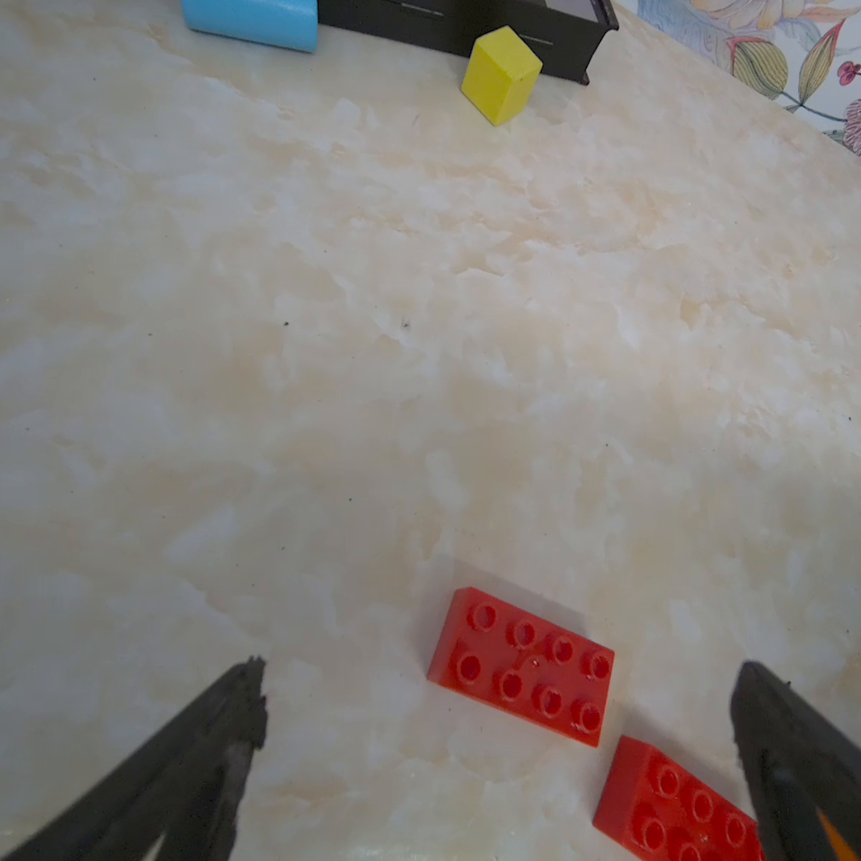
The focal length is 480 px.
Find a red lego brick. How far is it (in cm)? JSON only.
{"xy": [509, 659], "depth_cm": 17.4}
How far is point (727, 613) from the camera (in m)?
0.233
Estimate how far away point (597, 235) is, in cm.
28.9
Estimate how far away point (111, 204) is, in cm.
19.1
